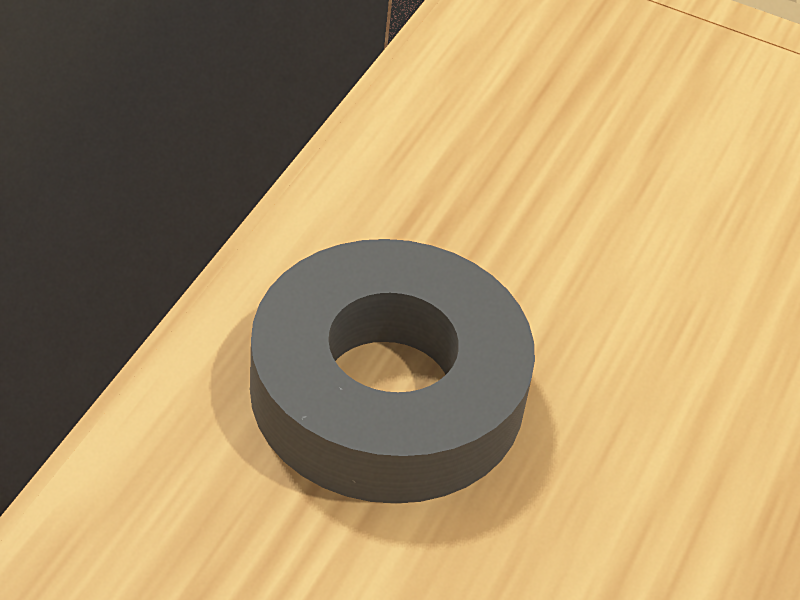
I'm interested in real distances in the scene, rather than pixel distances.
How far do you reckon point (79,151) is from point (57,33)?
3.8 inches

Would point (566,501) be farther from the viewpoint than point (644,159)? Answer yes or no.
no

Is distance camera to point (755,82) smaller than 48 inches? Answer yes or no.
yes

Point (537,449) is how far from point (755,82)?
6.5 inches

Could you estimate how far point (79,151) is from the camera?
36.8 inches

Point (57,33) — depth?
33.8 inches

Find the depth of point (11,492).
39.8 inches

